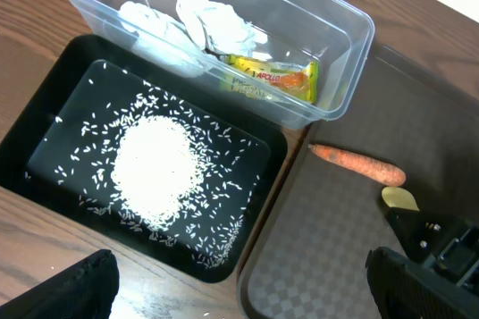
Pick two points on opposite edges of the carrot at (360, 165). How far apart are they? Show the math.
Physical size ~ 13.5 cm
Edges: (310, 148), (405, 180)
Size in the image = sqrt((405 - 310)**2 + (180 - 148)**2) = 100 px
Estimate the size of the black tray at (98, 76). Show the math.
Physical size ~ 27.8 cm
Edges: (30, 102), (259, 211)
Size in the image = sqrt((259 - 30)**2 + (211 - 102)**2) = 254 px
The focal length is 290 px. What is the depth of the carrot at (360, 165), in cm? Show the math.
Distance from the camera = focal length * physical size / size in the image = 290 * 13.5 / 100 = 39.1 cm
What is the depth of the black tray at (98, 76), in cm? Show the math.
Distance from the camera = focal length * physical size / size in the image = 290 * 27.8 / 254 = 31.7 cm
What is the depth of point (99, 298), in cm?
8.4
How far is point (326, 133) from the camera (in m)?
0.39
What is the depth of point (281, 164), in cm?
35.6
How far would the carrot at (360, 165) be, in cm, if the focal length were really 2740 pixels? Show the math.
Distance from the camera = focal length * physical size / size in the image = 2740 * 13.5 / 100 = 369.9 cm
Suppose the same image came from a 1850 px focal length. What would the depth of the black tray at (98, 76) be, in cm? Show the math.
Distance from the camera = focal length * physical size / size in the image = 1850 * 27.8 / 254 = 202.5 cm
